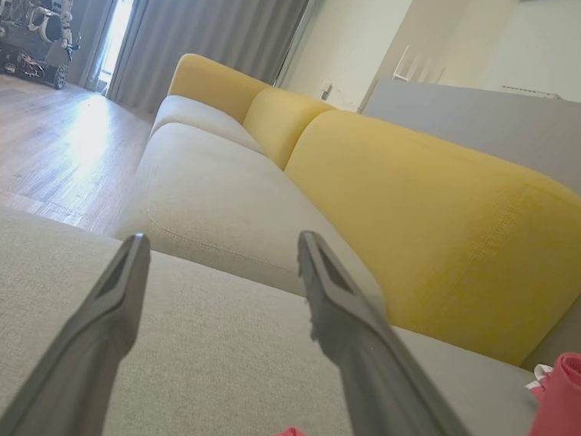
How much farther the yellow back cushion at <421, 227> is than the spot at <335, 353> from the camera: 80 centimeters.
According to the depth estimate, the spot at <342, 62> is 241 centimeters from the camera.
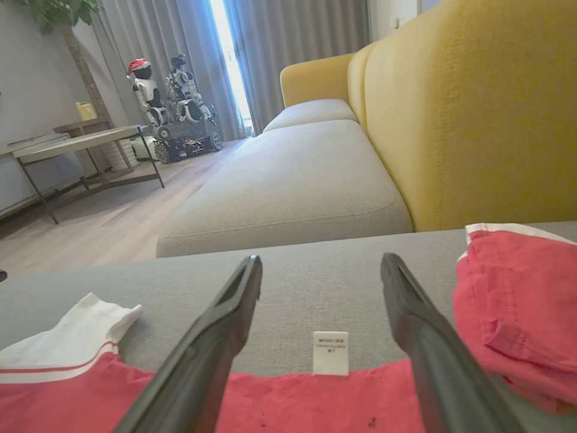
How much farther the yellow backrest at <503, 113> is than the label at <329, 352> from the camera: 19 centimeters.
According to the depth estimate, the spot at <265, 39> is 339 centimeters from the camera.
